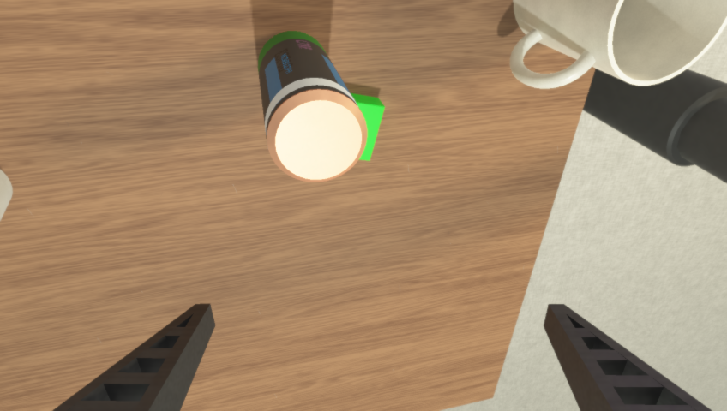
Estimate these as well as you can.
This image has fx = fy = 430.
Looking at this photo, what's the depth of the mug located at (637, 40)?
Approximately 318 mm
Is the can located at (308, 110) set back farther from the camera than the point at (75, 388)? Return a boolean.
False
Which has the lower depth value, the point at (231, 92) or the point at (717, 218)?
The point at (231, 92)
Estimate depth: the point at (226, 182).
Approximately 372 mm
